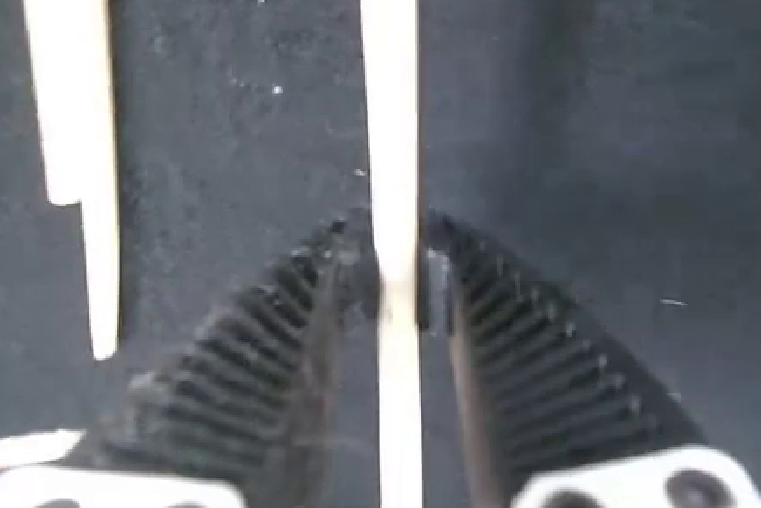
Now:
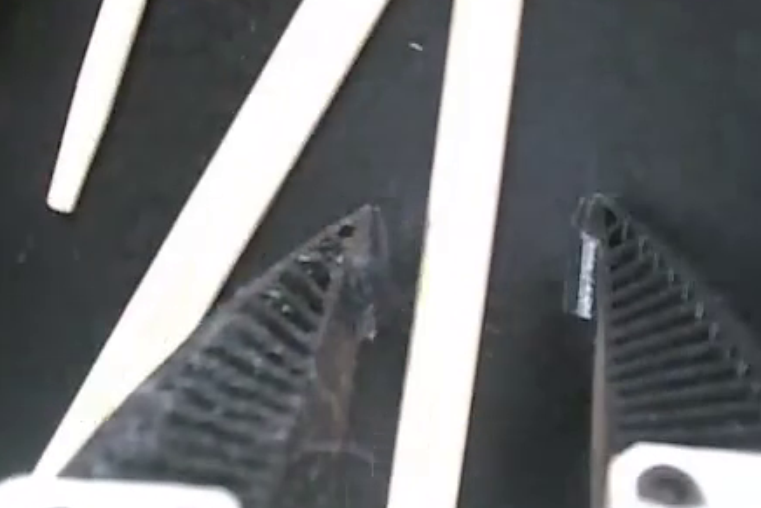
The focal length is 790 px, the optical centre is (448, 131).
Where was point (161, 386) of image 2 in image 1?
on the gripper
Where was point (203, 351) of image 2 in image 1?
on the gripper
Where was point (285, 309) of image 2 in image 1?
on the gripper
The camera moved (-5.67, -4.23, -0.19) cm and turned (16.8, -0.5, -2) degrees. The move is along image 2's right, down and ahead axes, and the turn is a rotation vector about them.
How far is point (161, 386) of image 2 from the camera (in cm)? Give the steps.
In image 1: it moves with the camera, so can't triangulate
Estimated depth ~ 9.3 cm
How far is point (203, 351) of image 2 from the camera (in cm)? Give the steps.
In image 1: it moves with the camera, so can't triangulate
Estimated depth ~ 9.8 cm
